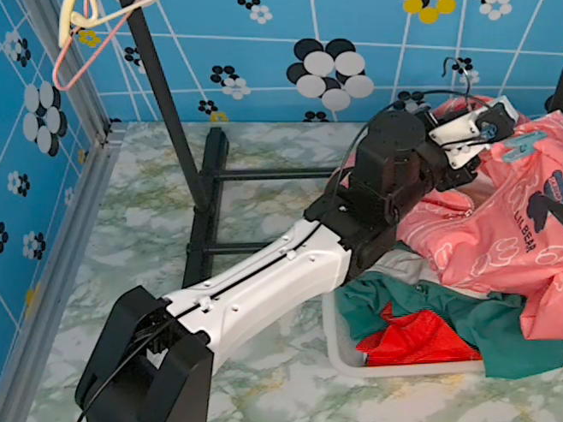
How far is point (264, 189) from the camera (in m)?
1.141
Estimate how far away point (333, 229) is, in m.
0.613
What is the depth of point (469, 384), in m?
0.908
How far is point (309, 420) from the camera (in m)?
0.875
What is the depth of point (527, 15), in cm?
109.1
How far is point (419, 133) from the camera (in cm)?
61.7
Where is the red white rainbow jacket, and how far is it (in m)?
(417, 338), 0.843 m
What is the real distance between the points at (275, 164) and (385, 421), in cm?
50.9
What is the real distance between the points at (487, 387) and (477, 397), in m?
0.022
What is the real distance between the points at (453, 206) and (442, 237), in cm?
6.4
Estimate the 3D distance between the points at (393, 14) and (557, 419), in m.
0.687
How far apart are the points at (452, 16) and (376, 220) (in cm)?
57.0
